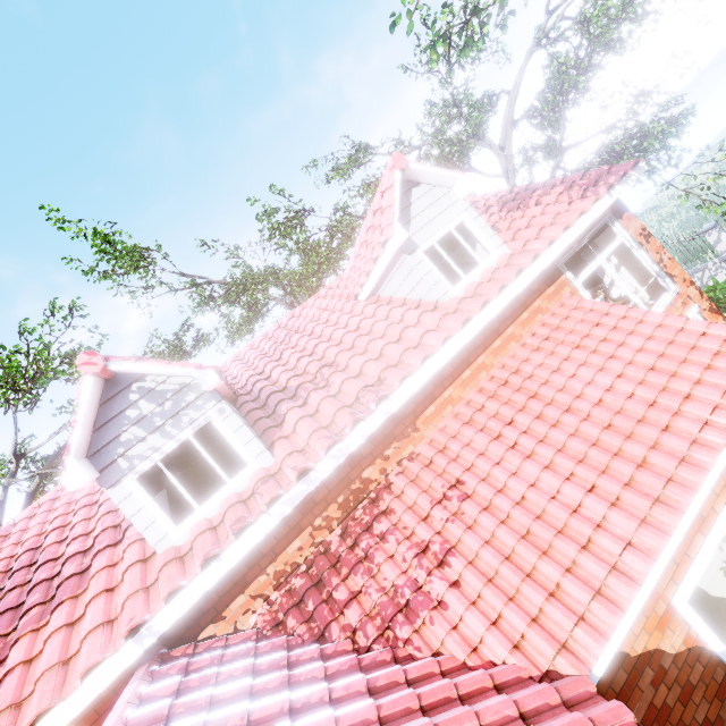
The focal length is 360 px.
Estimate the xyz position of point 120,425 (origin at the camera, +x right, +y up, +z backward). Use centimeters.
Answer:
(-343, -89, -514)

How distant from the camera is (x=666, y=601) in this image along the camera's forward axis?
13.7ft

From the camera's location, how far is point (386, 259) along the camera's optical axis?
7.08 m

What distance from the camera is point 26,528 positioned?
7848 mm

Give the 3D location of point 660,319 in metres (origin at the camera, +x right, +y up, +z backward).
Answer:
(5.01, 0.74, -6.11)

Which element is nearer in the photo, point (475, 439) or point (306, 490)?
point (306, 490)

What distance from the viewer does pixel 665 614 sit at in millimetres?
4141

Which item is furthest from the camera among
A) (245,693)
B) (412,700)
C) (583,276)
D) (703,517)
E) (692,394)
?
(583,276)

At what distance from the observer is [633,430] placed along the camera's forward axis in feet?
16.3

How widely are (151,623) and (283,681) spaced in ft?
5.68

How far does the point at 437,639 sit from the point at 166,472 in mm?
4113

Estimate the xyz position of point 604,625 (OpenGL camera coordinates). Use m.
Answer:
(2.45, -2.67, -3.70)

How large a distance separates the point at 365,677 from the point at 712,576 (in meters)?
6.44

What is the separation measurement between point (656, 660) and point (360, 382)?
4.83 m

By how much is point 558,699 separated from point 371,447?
351cm

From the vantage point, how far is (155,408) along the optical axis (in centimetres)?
529

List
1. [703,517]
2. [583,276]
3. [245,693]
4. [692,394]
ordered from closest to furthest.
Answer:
[245,693] < [703,517] < [692,394] < [583,276]

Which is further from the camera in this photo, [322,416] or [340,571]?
[322,416]

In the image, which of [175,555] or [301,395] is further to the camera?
[301,395]

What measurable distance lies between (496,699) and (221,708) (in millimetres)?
2634

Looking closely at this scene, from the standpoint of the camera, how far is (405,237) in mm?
6453

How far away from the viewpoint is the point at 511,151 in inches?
615

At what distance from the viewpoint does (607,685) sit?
3.82 metres
